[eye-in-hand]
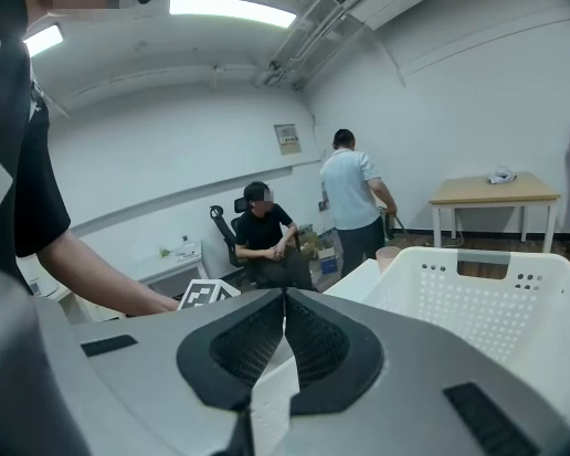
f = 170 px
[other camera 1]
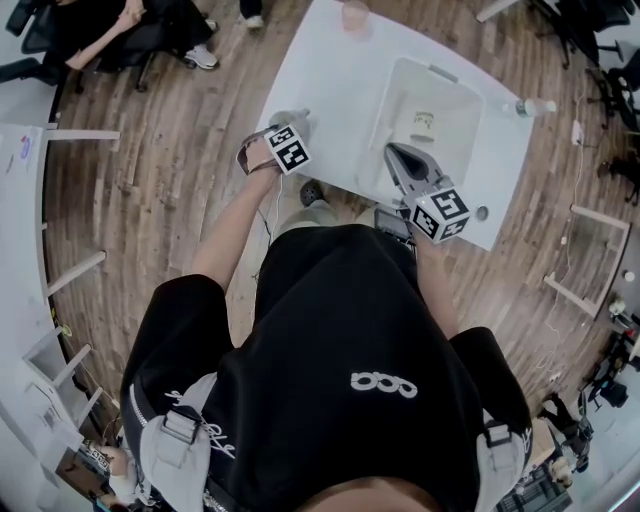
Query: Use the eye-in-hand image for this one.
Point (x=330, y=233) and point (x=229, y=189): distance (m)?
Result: Approximately 2.03m.
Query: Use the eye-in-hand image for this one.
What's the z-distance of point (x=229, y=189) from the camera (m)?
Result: Somewhere near 2.40m.
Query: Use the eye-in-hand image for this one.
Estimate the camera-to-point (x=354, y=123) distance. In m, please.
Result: I'd estimate 2.23m.
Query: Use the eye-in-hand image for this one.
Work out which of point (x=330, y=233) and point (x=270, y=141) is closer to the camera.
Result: That's point (x=270, y=141).
